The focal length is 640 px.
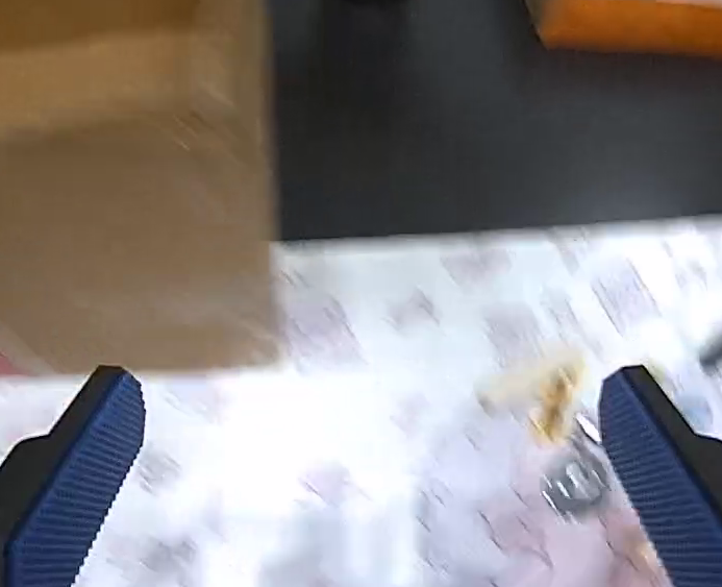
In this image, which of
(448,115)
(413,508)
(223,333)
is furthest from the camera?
(448,115)

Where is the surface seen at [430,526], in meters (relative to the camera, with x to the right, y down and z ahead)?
(0.036, 0.123, 0.321)

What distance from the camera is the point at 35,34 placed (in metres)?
0.422

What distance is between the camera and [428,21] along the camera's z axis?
0.477m

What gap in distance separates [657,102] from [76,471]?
0.493 metres

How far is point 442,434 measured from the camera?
1.123ft

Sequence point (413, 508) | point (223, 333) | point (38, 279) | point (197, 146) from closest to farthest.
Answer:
point (197, 146), point (38, 279), point (223, 333), point (413, 508)

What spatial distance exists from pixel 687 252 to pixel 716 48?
22.6cm

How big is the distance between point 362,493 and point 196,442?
92 millimetres

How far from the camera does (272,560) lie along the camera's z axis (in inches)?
12.21

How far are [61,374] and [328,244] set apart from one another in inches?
7.02

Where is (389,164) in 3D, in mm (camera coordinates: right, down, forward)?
(19, -85, 415)

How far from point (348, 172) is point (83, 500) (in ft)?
1.138

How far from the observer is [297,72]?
1.464 ft

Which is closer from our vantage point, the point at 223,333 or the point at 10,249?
the point at 10,249

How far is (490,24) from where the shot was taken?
479 mm

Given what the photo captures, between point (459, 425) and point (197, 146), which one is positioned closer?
point (197, 146)

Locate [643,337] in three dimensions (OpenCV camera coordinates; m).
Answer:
(0.174, 0.031, 0.370)

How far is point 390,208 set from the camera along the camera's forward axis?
40.1 centimetres

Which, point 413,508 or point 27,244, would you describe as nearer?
point 27,244

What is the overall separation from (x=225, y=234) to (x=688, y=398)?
294 millimetres

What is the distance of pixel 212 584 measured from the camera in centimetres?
30.2

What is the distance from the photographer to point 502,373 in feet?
1.168
